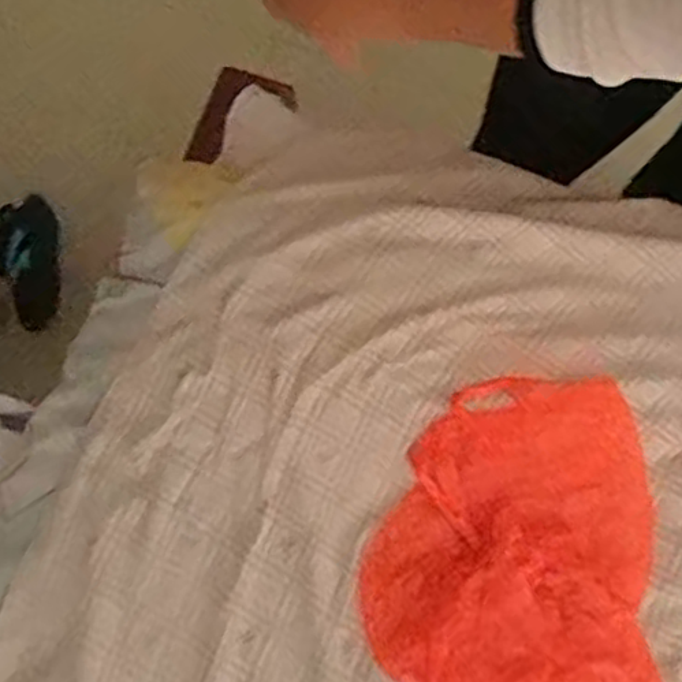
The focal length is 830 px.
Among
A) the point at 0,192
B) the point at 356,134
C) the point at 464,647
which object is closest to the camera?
the point at 464,647

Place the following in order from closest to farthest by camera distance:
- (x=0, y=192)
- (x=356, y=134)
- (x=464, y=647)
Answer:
(x=464, y=647)
(x=356, y=134)
(x=0, y=192)

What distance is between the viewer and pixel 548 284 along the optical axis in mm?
671

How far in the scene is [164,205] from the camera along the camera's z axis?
67.4 centimetres

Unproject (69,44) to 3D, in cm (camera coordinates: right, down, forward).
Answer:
(-45.7, -49.6, 131.7)

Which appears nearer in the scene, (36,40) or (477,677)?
(477,677)

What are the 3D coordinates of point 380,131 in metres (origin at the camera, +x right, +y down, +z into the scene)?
(0.035, -0.186, 0.718)

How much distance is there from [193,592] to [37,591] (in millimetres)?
112

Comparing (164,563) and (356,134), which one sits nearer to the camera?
(164,563)

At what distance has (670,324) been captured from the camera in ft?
2.253

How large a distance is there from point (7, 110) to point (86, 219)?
0.226 meters

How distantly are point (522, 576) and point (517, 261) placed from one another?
22.9cm

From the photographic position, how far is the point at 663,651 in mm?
652

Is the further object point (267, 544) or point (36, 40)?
point (36, 40)

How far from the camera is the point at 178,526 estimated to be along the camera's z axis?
25.09 inches

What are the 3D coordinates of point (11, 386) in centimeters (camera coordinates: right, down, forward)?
(-46.6, 6.0, 118.5)

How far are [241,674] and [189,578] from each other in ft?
0.239

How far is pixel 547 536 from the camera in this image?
2.093 feet

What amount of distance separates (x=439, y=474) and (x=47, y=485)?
296 millimetres

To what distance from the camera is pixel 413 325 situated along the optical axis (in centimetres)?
64.0

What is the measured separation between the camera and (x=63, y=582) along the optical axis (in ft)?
2.066

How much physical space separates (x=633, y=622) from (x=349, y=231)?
348mm

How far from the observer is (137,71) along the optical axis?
1338 mm
